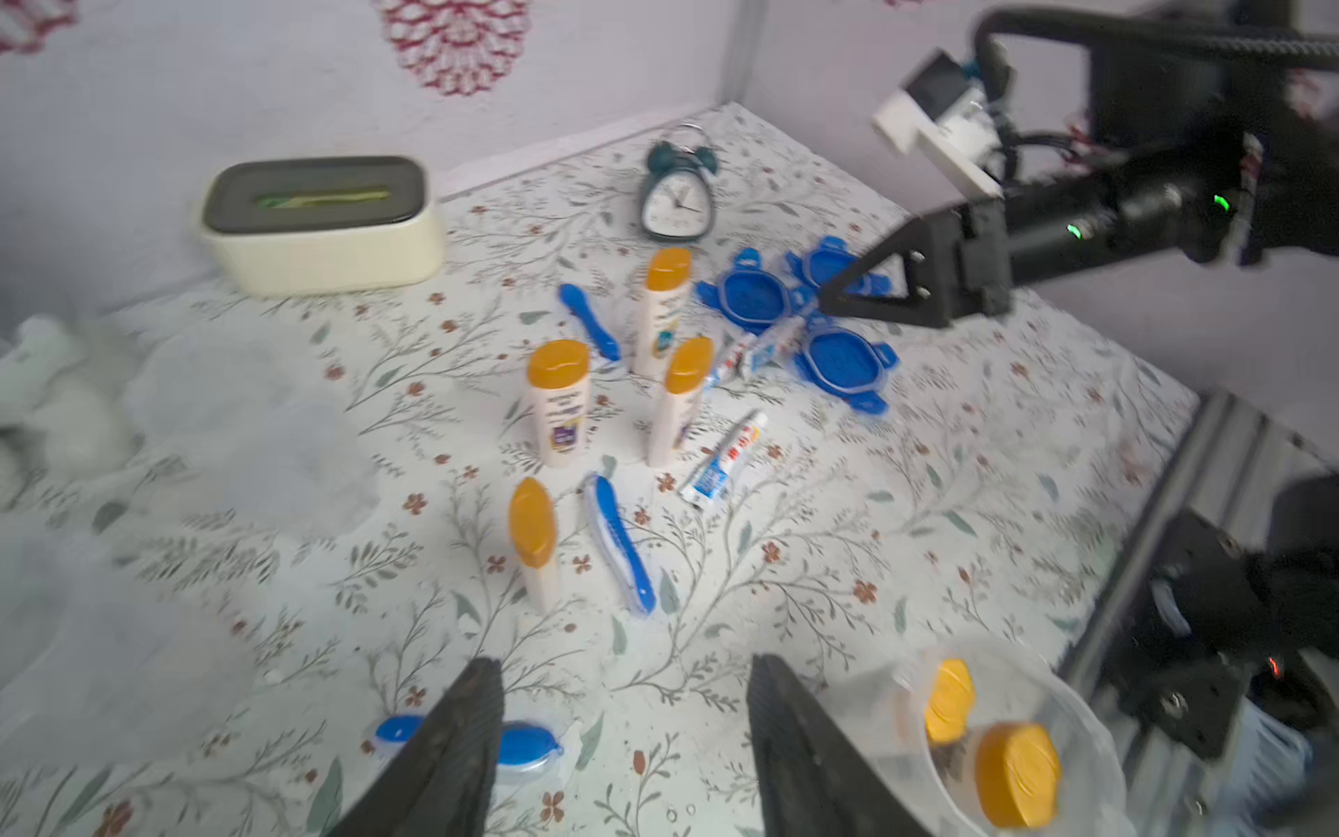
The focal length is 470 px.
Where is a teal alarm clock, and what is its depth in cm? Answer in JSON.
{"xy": [676, 201], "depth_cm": 51.5}
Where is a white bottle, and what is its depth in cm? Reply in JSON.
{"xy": [681, 399], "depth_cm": 32.5}
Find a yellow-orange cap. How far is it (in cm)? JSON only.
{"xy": [532, 518], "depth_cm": 23.9}
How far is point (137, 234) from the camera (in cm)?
41.2
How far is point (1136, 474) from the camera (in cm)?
44.0
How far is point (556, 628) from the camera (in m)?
0.316
